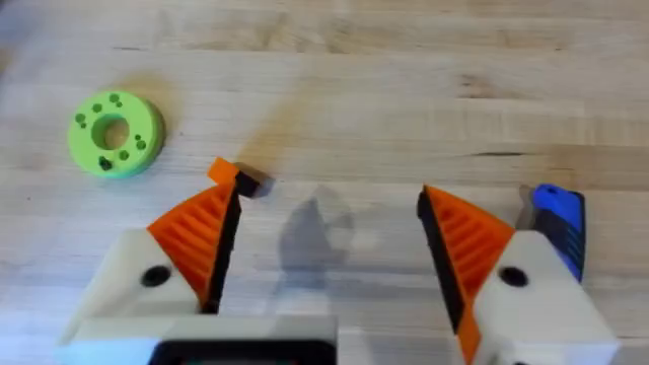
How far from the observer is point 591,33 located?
0.392 meters

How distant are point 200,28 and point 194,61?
0.123 feet

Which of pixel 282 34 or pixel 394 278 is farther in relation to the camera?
pixel 282 34

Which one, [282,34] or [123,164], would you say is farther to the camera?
[282,34]

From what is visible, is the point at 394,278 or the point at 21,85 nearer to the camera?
the point at 394,278

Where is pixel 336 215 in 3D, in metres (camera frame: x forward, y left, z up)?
(0.369, -0.007, -0.038)

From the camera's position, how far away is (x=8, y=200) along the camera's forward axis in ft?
1.237

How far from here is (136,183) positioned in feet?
1.239

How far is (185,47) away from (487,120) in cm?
32.8

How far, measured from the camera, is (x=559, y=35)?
392 millimetres

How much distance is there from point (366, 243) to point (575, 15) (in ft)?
1.083

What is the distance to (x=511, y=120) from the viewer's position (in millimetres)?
380

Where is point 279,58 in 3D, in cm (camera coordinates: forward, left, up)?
(39.5, 5.3, 12.7)

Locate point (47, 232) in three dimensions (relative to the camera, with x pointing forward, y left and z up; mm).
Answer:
(372, 283, -56)

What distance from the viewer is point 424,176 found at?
14.69 inches

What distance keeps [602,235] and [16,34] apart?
0.645m

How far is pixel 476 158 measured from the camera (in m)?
0.375

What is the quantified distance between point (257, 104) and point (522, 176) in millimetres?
280

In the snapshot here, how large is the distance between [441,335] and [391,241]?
0.322 feet

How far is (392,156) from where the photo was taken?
37.7cm

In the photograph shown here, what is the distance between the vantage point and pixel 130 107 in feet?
1.211
